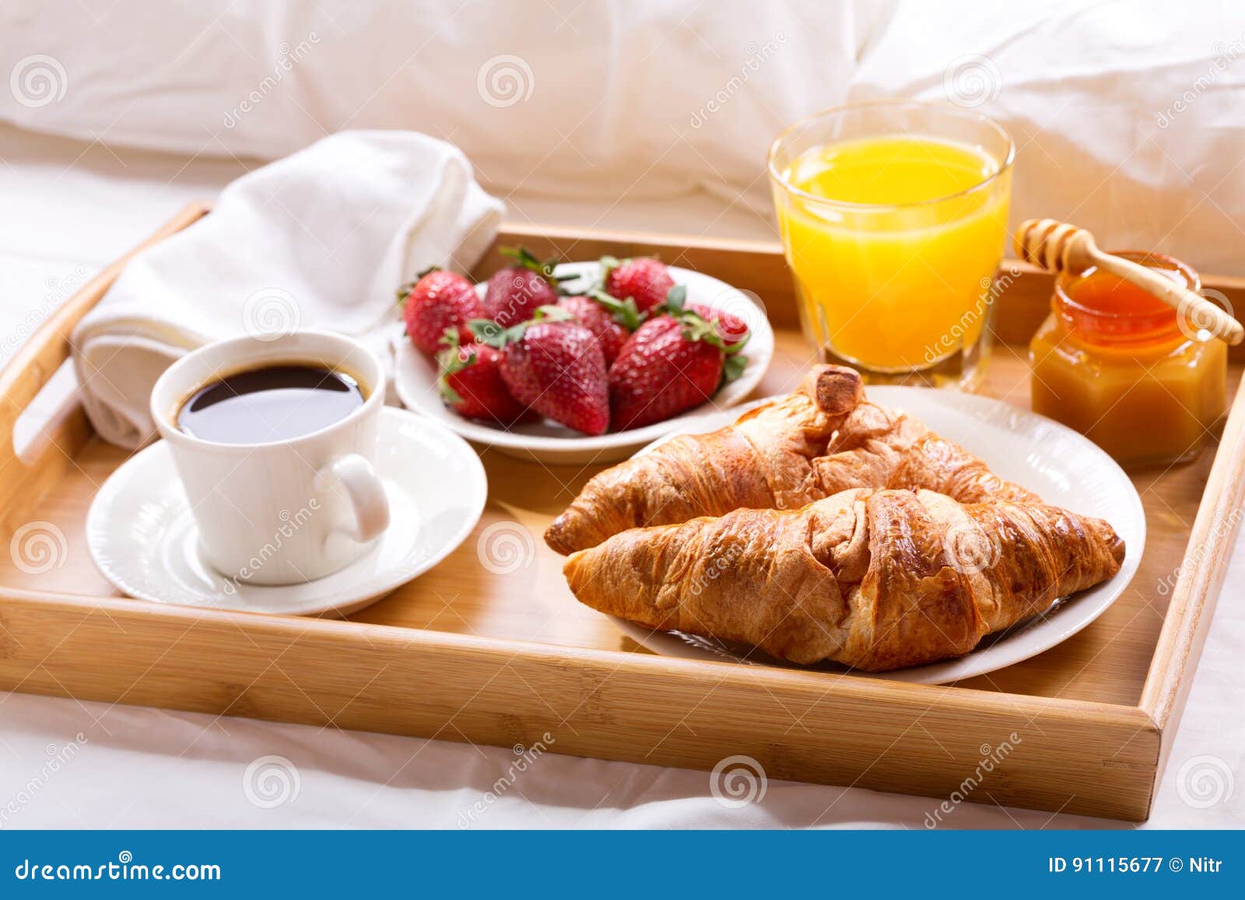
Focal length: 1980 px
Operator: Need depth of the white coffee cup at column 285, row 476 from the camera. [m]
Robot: 0.573 metres
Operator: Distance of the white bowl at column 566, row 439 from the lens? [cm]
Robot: 65.8 centimetres
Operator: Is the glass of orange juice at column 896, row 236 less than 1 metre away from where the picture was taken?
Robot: Yes
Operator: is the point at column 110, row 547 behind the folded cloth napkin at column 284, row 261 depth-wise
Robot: No
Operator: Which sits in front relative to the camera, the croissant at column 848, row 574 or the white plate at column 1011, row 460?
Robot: The croissant
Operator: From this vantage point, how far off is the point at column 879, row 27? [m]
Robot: 0.855 metres
